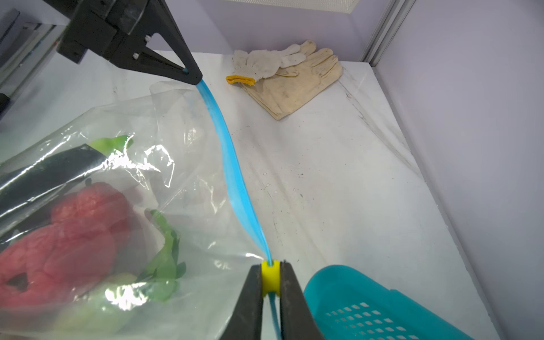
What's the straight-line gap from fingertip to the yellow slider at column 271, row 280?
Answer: about 1.2 centimetres
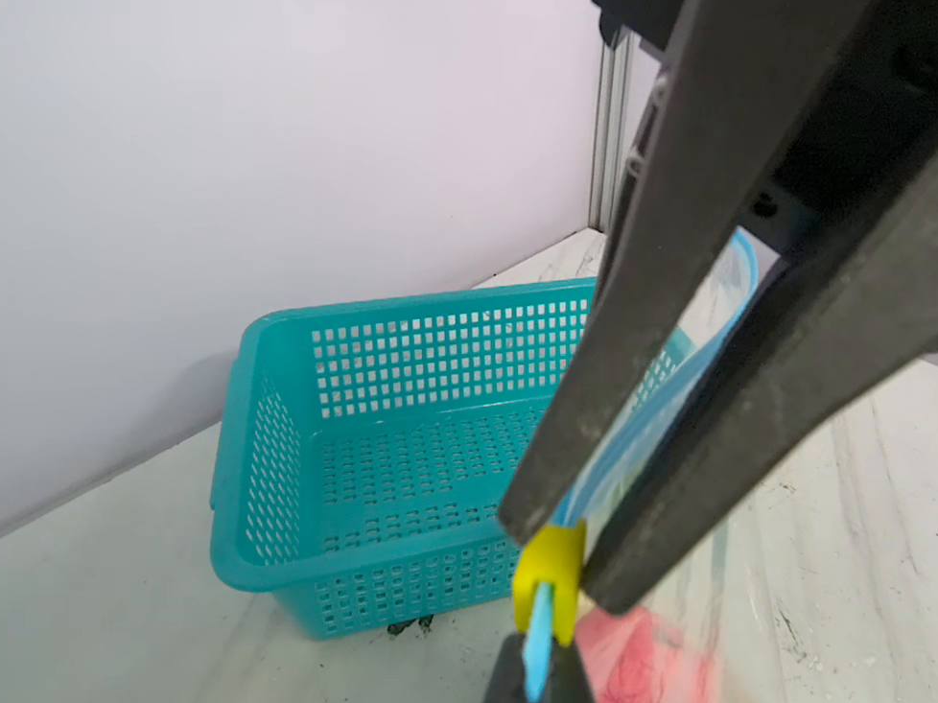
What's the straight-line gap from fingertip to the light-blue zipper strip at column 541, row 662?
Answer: about 1.2 centimetres
